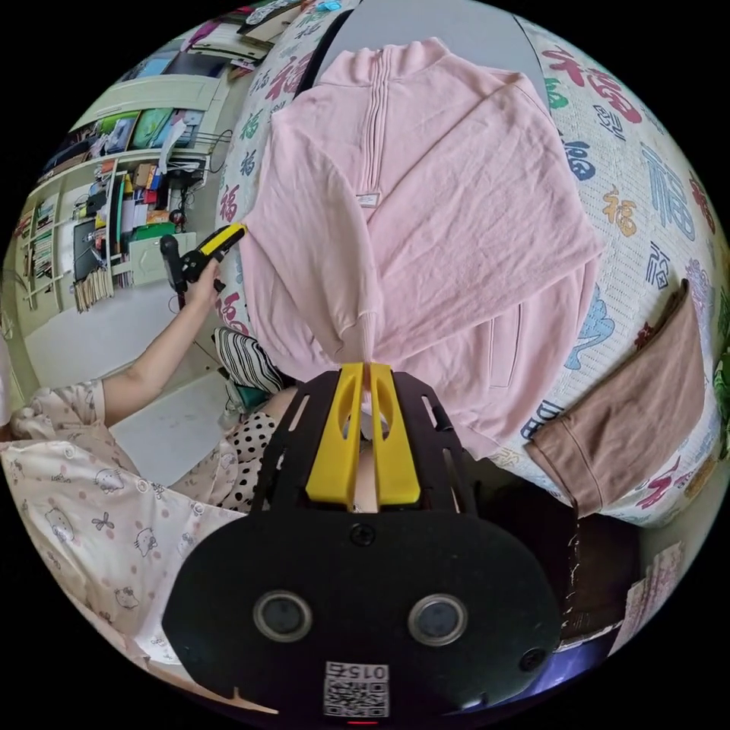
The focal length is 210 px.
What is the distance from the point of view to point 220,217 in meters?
0.609

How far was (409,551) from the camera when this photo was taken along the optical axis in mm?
41

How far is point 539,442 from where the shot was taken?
0.360 meters

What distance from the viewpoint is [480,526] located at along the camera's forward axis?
45mm

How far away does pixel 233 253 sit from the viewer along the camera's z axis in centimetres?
63.6

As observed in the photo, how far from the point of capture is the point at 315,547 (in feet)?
0.139

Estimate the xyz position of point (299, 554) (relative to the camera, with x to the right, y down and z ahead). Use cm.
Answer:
(-1.7, 4.5, 4.0)

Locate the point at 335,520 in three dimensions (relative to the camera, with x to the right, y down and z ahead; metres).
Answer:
(-0.008, 0.039, 0.049)

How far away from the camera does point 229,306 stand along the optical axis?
74.4 centimetres

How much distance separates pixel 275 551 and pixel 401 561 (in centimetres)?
3.1

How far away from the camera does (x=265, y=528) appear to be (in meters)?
0.045

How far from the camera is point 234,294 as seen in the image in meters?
0.704

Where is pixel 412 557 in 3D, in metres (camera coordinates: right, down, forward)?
(0.011, 0.045, 0.040)
